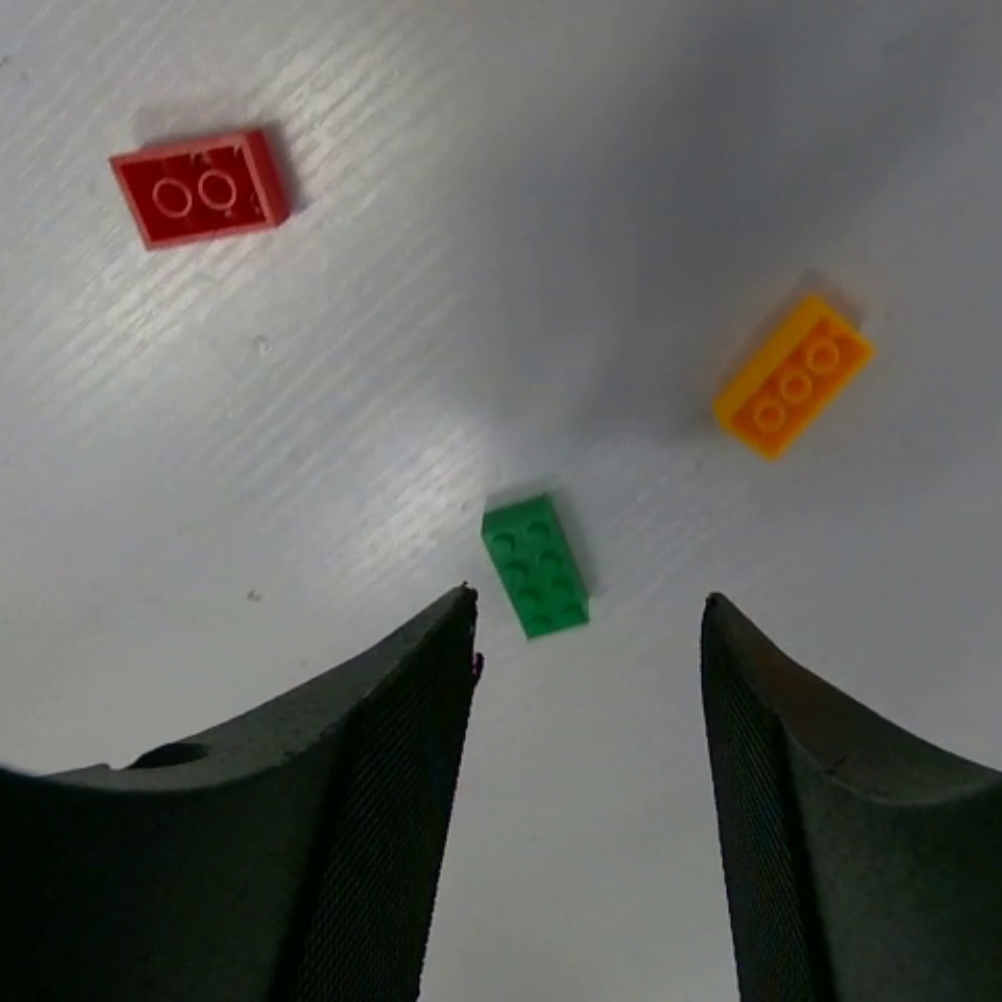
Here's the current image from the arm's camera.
### Give me the depth of the small red lego at column 199, row 188. Round it. Write numbers in words.
Fourteen centimetres.

